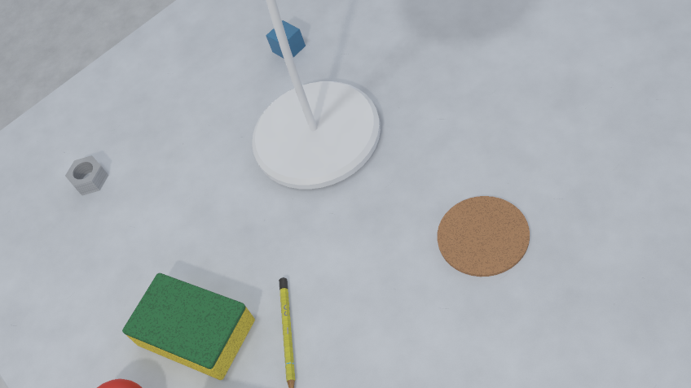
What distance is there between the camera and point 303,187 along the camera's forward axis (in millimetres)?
836

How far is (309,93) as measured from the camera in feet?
2.941

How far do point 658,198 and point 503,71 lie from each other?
22.7cm

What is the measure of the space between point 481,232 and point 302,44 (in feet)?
1.146

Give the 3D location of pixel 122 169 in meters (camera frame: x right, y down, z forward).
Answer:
(-0.262, -0.029, 0.917)

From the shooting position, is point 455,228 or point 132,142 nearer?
point 455,228

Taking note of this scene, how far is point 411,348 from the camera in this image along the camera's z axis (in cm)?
71.8

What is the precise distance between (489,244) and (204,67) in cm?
44.4

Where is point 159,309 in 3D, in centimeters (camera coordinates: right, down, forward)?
(-18.1, 11.3, 75.6)

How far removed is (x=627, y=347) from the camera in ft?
2.220

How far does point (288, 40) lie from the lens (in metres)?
0.937

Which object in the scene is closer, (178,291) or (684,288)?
(684,288)

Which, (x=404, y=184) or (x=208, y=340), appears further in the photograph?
(x=404, y=184)

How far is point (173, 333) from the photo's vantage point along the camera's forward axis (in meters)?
0.738

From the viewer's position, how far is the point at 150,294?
2.522ft

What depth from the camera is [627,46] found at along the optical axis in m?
0.859

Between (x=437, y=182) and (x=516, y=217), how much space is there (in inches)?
3.66
